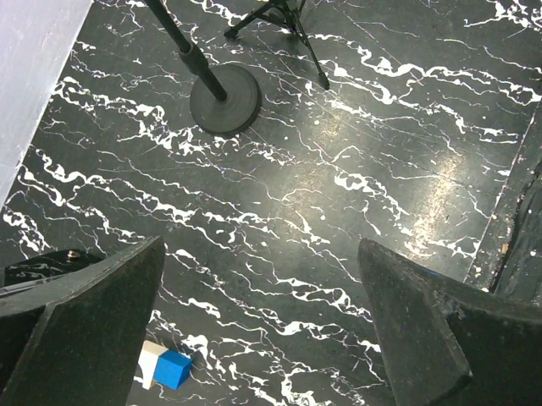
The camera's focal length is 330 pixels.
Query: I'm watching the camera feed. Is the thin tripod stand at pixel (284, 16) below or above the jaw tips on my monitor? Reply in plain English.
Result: In the camera image, the thin tripod stand at pixel (284, 16) is above the jaw tips.
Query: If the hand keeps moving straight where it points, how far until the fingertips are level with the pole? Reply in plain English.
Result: About 0.277 m.
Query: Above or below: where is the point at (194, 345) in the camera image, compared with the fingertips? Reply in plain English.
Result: In the camera image, the point at (194, 345) is below the fingertips.
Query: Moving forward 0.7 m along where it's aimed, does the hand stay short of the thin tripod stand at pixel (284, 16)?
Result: no
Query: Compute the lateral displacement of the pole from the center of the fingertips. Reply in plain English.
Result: Maybe 0.080 m left.
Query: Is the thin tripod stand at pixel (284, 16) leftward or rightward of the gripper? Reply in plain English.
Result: Confirmed: right.
